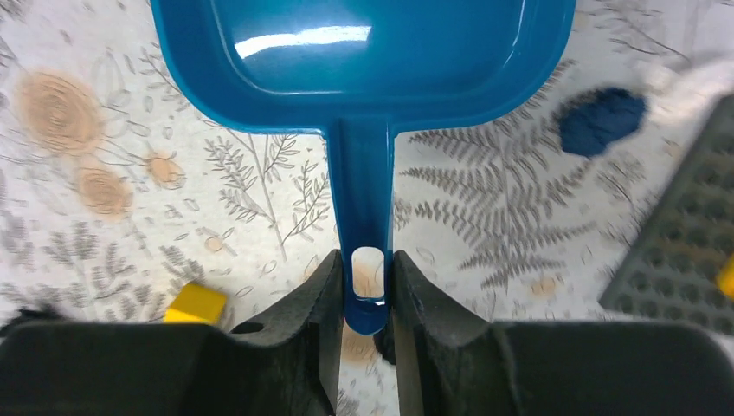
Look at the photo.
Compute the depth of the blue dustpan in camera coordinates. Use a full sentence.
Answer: The blue dustpan lies at roughly 0.126 m from the camera.
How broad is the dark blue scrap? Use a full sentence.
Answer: The span of the dark blue scrap from edge to edge is 0.020 m.
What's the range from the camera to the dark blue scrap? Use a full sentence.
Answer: The depth at the dark blue scrap is 0.155 m.
